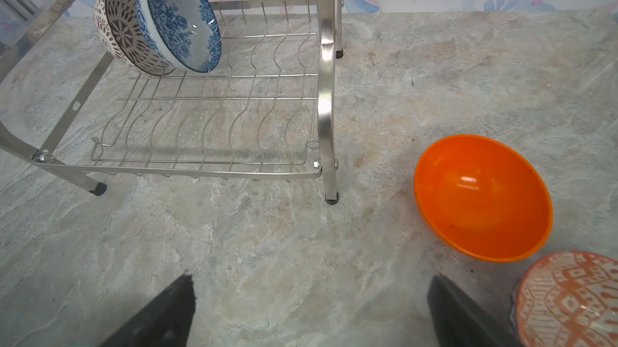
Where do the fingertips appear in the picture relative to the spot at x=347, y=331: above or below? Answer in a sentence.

In the picture, the fingertips are above the spot at x=347, y=331.

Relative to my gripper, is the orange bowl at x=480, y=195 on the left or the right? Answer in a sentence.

Relative to the gripper, the orange bowl at x=480, y=195 is on the right.

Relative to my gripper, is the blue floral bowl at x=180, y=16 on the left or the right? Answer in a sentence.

Relative to the gripper, the blue floral bowl at x=180, y=16 is on the left.

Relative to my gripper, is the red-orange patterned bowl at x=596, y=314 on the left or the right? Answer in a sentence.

Relative to the gripper, the red-orange patterned bowl at x=596, y=314 is on the right.

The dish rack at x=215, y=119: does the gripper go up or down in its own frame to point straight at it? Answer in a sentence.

In the gripper's own frame, the vertical direction toward the dish rack at x=215, y=119 is down.

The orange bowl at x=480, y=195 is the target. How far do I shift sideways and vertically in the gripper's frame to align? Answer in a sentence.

To center the orange bowl at x=480, y=195 on the tool axis, the gripper moves 0.169 m right and 0.065 m down.

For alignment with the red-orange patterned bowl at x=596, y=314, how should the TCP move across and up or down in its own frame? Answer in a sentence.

Aligning the claw with the red-orange patterned bowl at x=596, y=314 in the gripper's frame takes 0.210 m right and 0.098 m down.

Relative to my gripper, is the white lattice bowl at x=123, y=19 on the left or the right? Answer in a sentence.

Relative to the gripper, the white lattice bowl at x=123, y=19 is on the left.

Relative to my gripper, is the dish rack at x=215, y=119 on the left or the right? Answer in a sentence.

Relative to the gripper, the dish rack is on the left.

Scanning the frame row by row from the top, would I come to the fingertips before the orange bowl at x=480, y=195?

No.

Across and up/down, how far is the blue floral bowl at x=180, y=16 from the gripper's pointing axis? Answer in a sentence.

The sideways and vertical offset from the gripper's axis to the blue floral bowl at x=180, y=16 is 0.195 m left and 0.089 m up.

